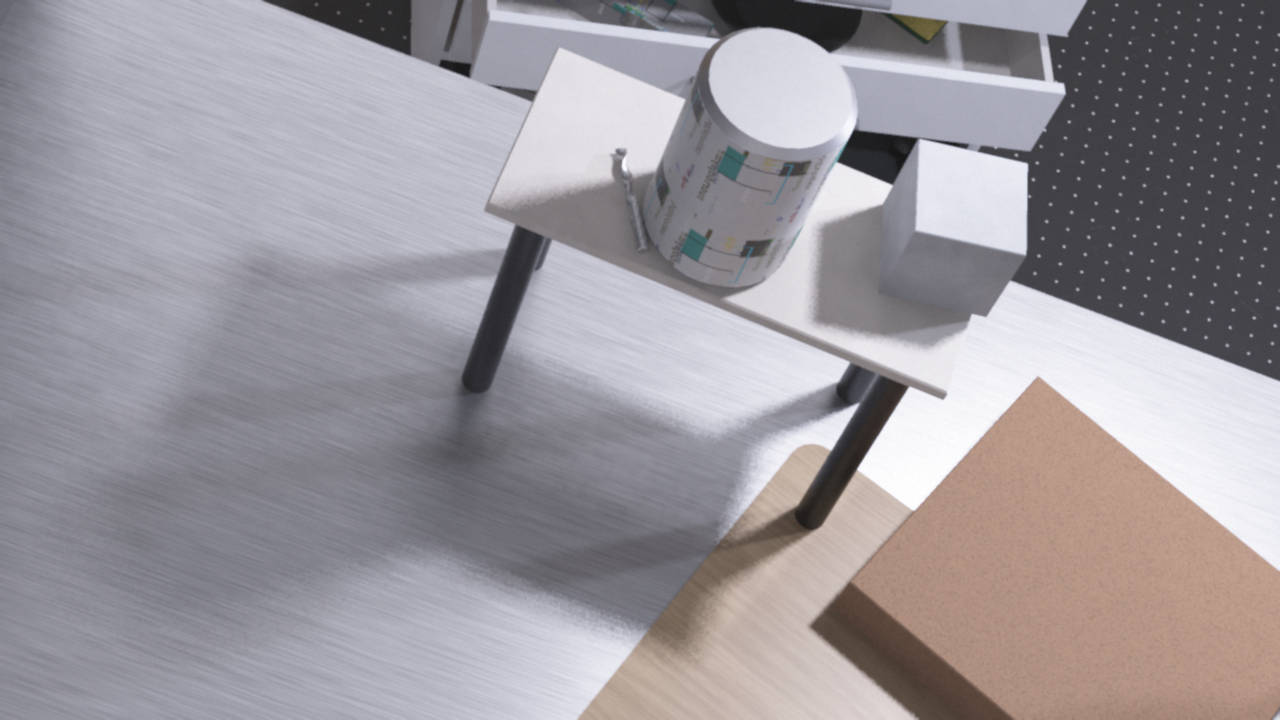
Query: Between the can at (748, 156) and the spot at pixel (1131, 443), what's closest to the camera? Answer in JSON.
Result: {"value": "can at (748, 156)"}
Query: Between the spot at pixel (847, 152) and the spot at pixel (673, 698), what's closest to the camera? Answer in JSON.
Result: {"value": "spot at pixel (673, 698)"}
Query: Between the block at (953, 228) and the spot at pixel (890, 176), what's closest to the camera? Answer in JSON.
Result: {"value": "block at (953, 228)"}
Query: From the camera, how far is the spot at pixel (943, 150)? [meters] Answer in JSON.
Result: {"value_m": 1.24}
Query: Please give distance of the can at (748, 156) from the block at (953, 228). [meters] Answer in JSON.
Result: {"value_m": 0.12}
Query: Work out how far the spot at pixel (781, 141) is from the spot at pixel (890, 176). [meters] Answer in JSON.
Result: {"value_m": 1.58}
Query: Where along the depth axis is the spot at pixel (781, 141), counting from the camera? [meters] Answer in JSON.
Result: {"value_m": 1.15}
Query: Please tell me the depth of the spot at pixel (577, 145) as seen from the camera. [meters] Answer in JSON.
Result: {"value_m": 1.26}
